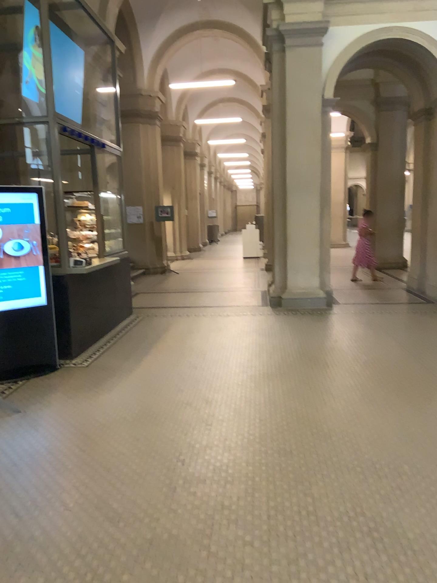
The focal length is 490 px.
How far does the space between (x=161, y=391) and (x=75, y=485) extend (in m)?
1.49

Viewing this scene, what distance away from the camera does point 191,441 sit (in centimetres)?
323

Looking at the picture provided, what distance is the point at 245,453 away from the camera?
3051 millimetres

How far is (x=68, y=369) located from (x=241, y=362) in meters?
1.75

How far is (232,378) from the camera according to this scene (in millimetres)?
4465

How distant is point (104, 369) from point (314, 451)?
2504mm

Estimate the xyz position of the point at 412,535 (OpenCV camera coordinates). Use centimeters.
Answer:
(89, 113, 224)

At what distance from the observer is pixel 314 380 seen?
432 centimetres

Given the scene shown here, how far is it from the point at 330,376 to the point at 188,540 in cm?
248

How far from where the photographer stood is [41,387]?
4391mm

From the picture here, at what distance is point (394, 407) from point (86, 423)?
230 cm

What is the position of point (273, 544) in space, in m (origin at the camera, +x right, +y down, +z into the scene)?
(0.24, 1.15, 2.20)

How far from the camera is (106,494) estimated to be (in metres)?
2.64

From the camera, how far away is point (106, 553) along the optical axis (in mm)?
2182

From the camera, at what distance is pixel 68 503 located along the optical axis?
257 cm

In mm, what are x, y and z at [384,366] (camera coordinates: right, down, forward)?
(1564, 727, 4594)

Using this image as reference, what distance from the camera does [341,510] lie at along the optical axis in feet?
8.00
